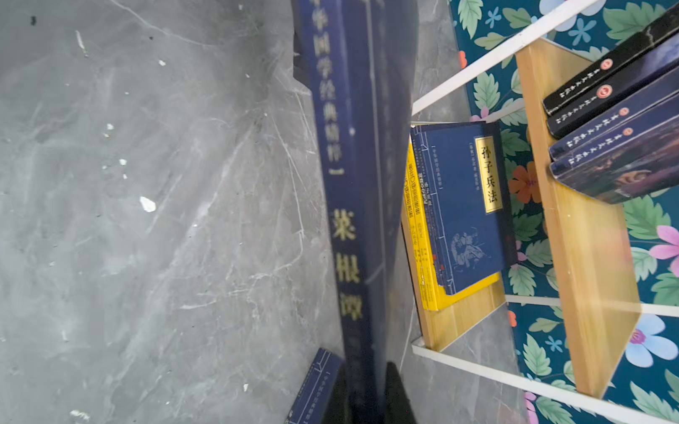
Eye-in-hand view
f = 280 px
- The surface at (104, 279) — depth, in mm?
- 235 mm
- The surface at (593, 370) — depth, in mm?
- 218 mm
- The surface at (133, 227) — depth, in mm?
- 247 mm
